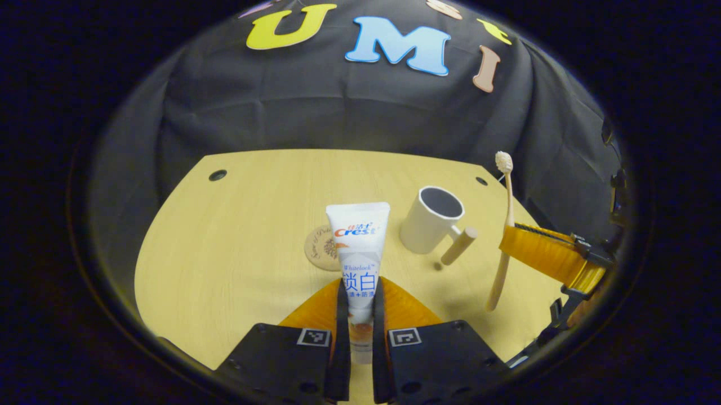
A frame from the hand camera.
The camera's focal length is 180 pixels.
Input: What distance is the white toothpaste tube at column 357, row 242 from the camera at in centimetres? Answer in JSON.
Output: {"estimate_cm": 10.2}
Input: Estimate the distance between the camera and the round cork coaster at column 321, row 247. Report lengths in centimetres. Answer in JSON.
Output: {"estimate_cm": 30.5}
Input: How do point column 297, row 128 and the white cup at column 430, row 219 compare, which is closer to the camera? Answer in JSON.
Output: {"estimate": "white cup at column 430, row 219"}
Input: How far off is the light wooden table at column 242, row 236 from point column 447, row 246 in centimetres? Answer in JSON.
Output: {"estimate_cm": 42.5}
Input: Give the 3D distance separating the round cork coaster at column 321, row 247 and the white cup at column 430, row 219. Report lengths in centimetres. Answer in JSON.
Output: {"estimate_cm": 19.3}
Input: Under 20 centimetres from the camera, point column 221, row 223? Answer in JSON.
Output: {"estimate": false}
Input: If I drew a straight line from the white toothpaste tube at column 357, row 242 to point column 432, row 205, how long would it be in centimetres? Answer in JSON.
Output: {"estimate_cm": 28.9}
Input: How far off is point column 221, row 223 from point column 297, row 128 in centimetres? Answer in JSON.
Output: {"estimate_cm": 48.8}
